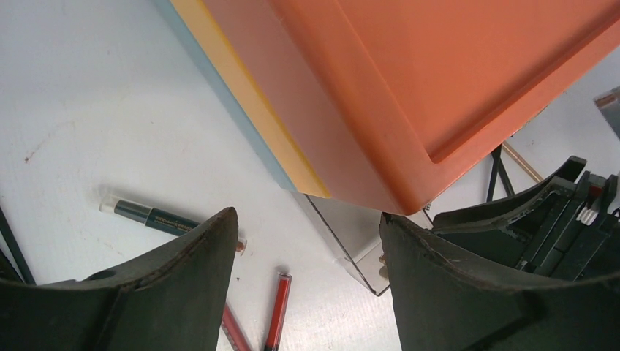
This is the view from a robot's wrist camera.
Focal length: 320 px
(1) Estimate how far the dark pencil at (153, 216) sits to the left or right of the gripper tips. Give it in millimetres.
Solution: Left 129 mm.
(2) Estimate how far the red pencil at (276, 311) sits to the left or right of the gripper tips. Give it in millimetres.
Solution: Left 32 mm.
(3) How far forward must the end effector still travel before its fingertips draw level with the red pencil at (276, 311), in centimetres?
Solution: Around 0.9 cm.
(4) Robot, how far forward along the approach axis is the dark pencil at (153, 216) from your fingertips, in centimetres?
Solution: Around 5.9 cm.
